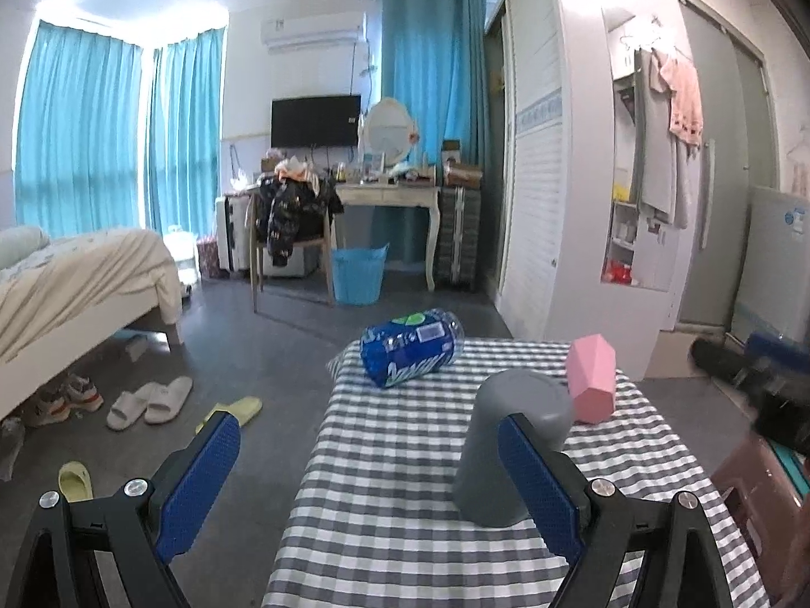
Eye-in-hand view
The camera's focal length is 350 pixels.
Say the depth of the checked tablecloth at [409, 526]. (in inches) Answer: approx. 8.4in
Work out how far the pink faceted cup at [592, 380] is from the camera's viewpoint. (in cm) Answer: approx. 29.6cm
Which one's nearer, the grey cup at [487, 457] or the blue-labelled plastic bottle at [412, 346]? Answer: the grey cup
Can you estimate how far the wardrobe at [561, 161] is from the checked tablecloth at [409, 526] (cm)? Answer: approx. 129.9cm
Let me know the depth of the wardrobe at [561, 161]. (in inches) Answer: approx. 40.9in
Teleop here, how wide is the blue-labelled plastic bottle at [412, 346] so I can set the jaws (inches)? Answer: approx. 2.8in
